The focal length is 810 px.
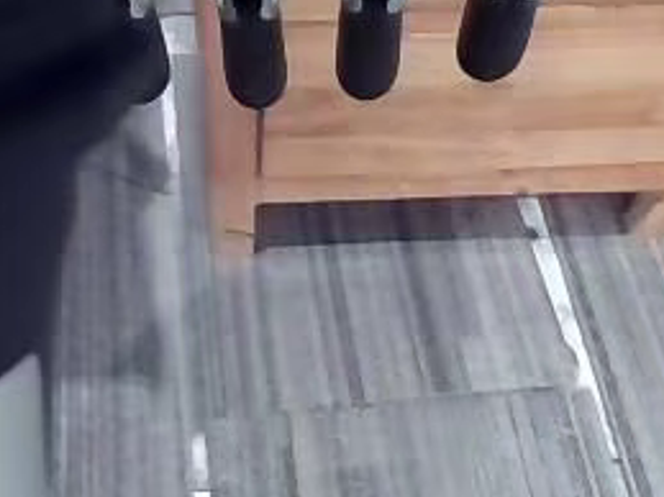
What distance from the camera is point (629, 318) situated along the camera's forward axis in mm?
729

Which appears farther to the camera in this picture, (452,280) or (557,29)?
(452,280)

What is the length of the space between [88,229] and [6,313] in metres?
0.659

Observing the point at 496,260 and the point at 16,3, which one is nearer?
the point at 16,3

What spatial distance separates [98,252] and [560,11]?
414 millimetres

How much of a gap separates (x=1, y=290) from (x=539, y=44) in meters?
0.502

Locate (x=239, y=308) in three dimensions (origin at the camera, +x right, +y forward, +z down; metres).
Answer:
(-0.079, 0.678, 0.051)

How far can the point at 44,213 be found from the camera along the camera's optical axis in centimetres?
6.3

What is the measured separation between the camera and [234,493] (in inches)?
23.67

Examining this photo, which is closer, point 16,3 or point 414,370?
point 16,3

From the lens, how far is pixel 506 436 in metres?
0.656

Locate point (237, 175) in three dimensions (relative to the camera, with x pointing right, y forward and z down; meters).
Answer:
(-0.072, 0.604, -0.055)

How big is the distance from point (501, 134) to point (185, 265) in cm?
28.2

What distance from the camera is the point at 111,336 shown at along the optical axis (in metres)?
0.650

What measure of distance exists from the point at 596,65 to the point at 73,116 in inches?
21.07

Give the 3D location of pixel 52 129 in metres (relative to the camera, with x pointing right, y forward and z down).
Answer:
(-0.021, 0.059, -0.009)

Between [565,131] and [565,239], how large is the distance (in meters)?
0.173

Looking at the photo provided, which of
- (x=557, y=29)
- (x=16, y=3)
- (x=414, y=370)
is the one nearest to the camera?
(x=16, y=3)

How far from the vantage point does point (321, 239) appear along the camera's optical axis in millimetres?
724

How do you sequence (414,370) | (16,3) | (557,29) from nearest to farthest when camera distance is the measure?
(16,3) → (557,29) → (414,370)

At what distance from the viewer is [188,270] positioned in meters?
0.689

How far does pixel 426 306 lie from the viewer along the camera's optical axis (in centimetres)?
70.6

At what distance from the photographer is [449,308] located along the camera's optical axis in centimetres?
70.8
